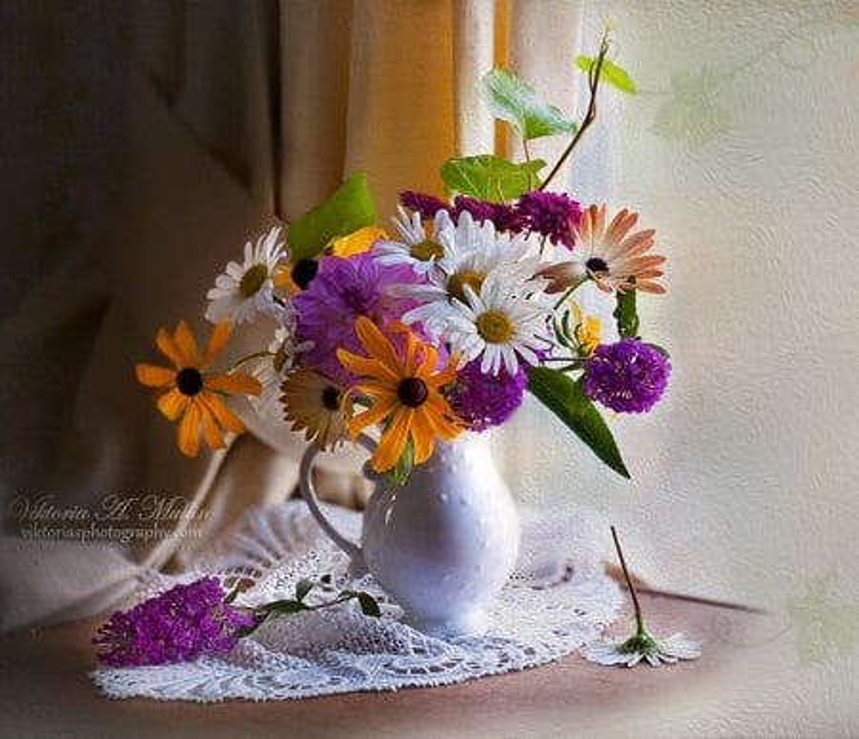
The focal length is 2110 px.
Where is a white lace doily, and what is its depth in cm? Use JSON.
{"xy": [363, 642], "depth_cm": 144.3}
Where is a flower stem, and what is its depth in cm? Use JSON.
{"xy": [590, 109], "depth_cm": 142.4}
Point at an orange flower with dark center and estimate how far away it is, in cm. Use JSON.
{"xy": [399, 394], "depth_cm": 133.5}
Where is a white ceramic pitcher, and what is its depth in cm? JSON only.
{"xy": [434, 535], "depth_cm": 141.1}
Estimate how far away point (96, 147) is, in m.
1.77
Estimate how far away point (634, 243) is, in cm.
139.4
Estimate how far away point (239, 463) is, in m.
1.76
